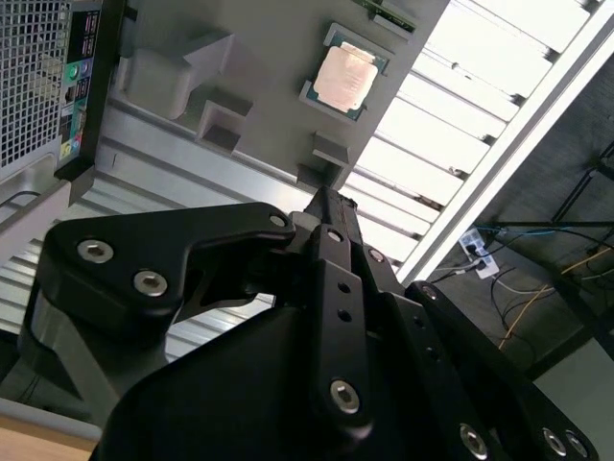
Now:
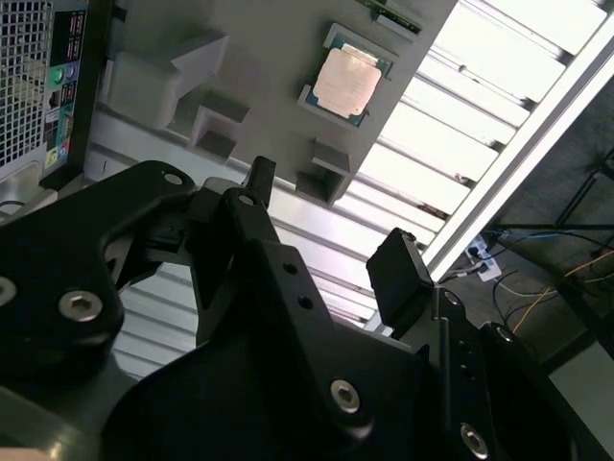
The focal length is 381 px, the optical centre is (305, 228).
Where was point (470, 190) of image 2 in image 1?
[463, 182]
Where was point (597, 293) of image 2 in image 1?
[593, 290]
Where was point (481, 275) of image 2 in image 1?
[479, 272]
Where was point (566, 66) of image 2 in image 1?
[552, 63]
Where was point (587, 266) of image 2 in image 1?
[583, 263]
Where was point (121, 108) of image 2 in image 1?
[138, 99]
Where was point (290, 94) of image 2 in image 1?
[291, 90]
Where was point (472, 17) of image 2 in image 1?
[463, 17]
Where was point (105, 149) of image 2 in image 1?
[115, 142]
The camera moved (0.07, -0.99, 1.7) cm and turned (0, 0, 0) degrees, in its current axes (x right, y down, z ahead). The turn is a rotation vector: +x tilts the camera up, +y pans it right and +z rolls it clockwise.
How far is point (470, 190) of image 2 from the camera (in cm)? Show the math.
Same point in image 1: (463, 182)
Lens distortion: small
Without the rotation = (463, 182) rotated by (0, 0, 0) degrees = (463, 182)
Disparity in y = 182 - 190 = -8 px, too small to triangulate
Estimated depth ≈ 35.6 cm
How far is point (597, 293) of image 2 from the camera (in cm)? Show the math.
Same point in image 1: (593, 290)
Lens distortion: small
Without the rotation = (593, 290) rotated by (0, 0, 0) degrees = (593, 290)
Disparity in x = 593 - 597 = -4 px, too small to triangulate
Estimated depth ≈ 144.1 cm
